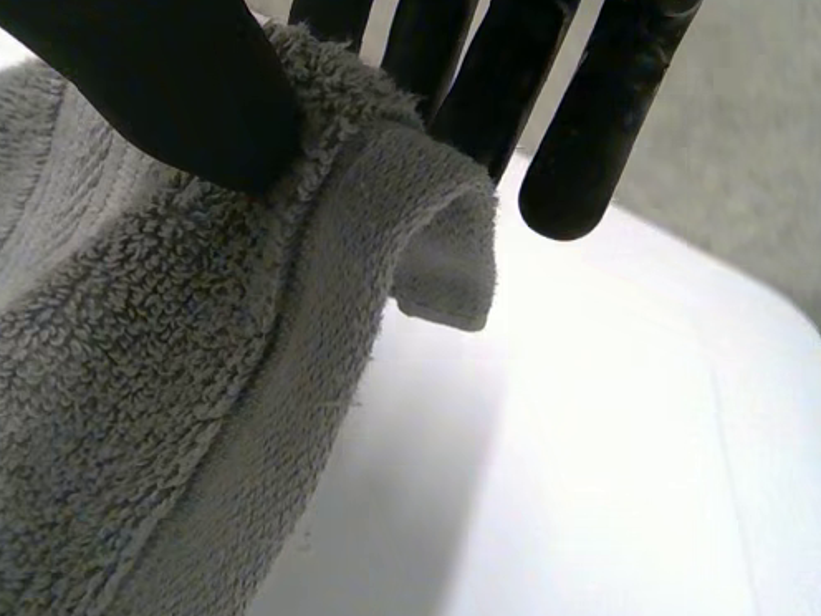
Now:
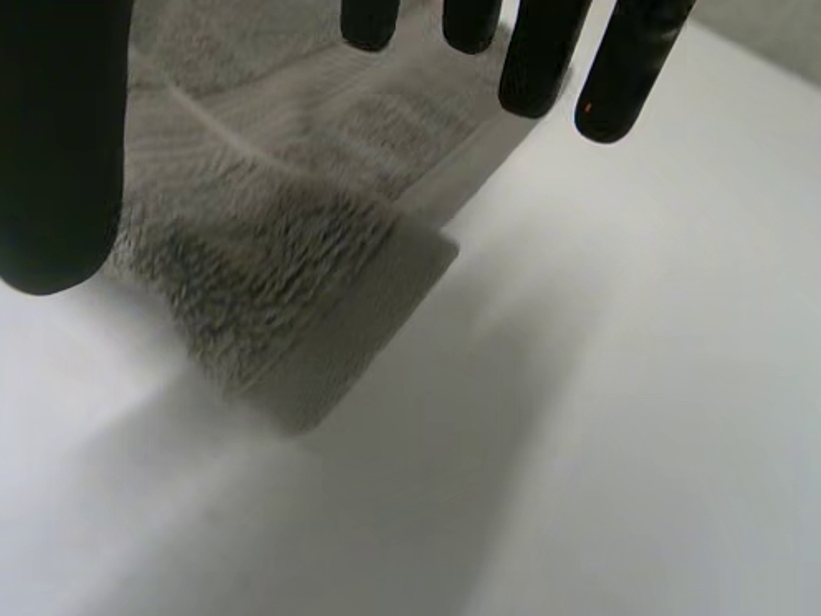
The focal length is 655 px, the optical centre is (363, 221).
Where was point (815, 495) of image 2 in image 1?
[471, 511]
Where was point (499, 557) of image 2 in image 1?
out of view
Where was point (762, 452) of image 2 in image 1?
[428, 480]
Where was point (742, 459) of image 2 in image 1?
[409, 489]
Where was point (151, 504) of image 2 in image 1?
out of view
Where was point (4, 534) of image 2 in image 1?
out of view
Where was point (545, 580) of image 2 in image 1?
out of view
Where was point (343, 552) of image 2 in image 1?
out of view
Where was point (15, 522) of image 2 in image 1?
out of view
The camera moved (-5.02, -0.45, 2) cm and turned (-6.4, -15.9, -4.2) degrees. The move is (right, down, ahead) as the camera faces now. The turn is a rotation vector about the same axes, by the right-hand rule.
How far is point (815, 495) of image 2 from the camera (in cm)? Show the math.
In image 1: (471, 511)
Lens distortion: small
With the camera's turn undone = (471, 511) rotated by (6.4, 15.9, 4.2) degrees = (642, 461)
Parallax in x = 642 − 815 = -173 px
Pixels from centre = 642 − 363 = 279 px
Depth = (focal length × move right − pixels from centre × move ahead) ÷ parallax = (655 × (-5.02) − 279 × 2) ÷ (-173) = (-3288.1 − 558) ÷ (-173) = -3846.1 ÷ (-173) = 22.2 cm
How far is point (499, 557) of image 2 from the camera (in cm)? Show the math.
In image 1: out of view, so can't triangulate
Depth ≈ 17.3 cm
